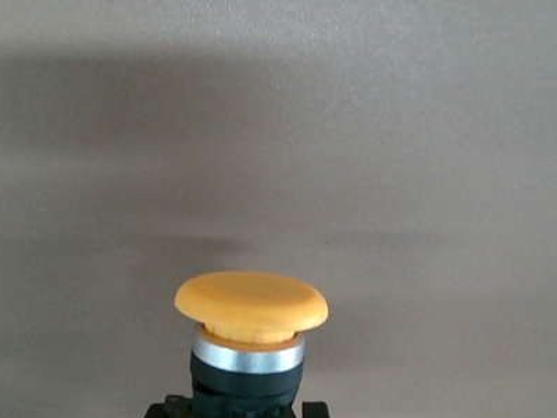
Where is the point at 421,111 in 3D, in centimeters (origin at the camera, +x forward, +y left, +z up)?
(19.1, -5.0, 3.4)

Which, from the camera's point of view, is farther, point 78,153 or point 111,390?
point 111,390

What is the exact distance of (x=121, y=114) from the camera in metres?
0.181

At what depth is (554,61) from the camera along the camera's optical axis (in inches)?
7.52

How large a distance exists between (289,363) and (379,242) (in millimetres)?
80

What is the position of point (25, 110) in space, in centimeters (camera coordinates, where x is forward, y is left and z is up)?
(17.7, 8.3, 3.2)

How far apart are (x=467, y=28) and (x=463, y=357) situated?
12.6cm

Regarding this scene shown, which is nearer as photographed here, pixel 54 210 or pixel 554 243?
pixel 54 210

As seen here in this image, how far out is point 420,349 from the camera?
214 millimetres

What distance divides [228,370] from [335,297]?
8.2 centimetres

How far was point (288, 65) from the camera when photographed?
182mm

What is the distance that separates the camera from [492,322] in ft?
0.703

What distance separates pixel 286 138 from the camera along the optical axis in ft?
0.617

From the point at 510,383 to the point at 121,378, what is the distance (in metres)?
0.160

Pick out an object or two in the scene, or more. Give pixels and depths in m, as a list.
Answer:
- button (247, 346): 0.132 m

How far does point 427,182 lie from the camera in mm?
197

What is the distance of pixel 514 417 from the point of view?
0.227 meters

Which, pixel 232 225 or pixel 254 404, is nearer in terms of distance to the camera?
pixel 254 404
